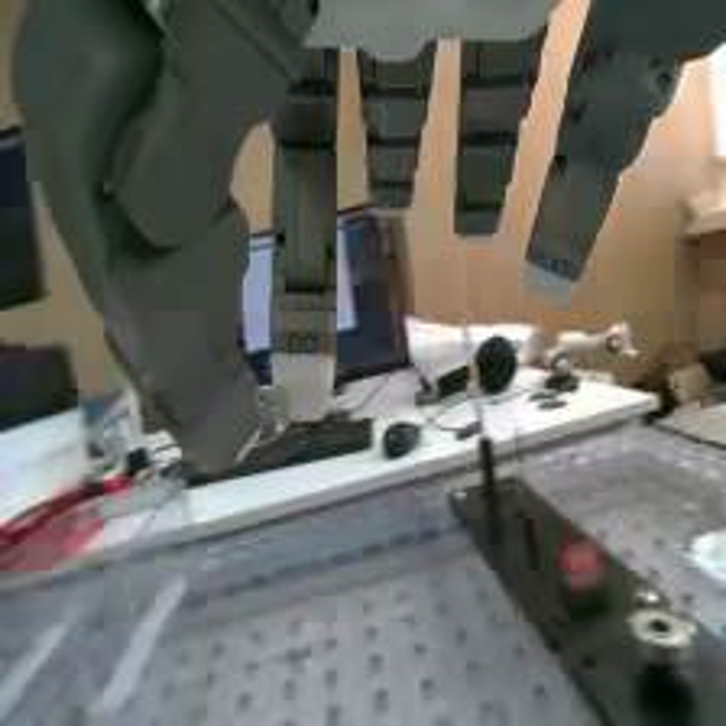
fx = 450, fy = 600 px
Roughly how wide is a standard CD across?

About 12 centimetres

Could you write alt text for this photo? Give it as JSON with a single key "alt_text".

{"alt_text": "A dark grey robotic hand reaching down over a grey perforated surface, with a dark board of small parts and a cluttered white desk beyond."}

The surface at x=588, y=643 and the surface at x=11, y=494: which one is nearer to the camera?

the surface at x=588, y=643

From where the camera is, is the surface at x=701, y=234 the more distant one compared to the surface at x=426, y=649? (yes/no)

yes

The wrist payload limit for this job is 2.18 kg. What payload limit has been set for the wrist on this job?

The wrist payload limit is 2.18 kg.

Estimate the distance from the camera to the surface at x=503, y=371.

105.2 centimetres

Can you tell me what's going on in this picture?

A dark grey robotic hand hangs over a grey surface dotted with holes, near a dark board fitted with small parts, with a cluttered white desk in the background.

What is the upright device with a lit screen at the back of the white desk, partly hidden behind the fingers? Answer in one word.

Monitor

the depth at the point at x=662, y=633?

19.6 centimetres

